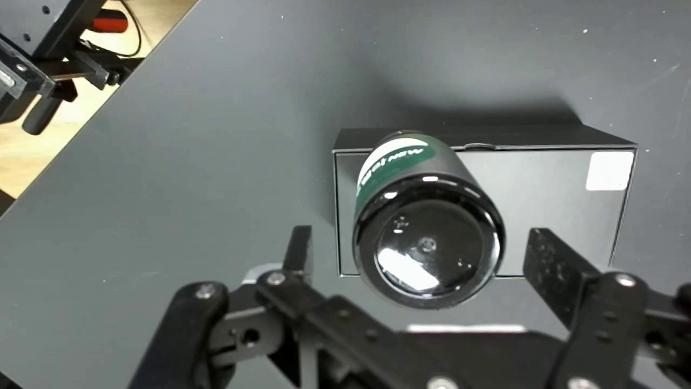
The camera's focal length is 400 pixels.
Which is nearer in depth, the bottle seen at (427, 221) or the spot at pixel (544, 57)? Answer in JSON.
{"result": "bottle seen at (427, 221)"}

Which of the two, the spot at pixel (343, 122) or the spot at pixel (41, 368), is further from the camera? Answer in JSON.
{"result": "spot at pixel (41, 368)"}

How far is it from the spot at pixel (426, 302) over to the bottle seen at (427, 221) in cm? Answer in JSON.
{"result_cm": 3.8}

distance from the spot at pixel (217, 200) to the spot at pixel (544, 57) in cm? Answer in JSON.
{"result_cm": 30.7}

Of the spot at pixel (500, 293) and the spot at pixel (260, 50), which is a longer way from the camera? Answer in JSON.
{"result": "spot at pixel (500, 293)"}

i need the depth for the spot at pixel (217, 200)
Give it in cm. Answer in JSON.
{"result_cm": 37.5}

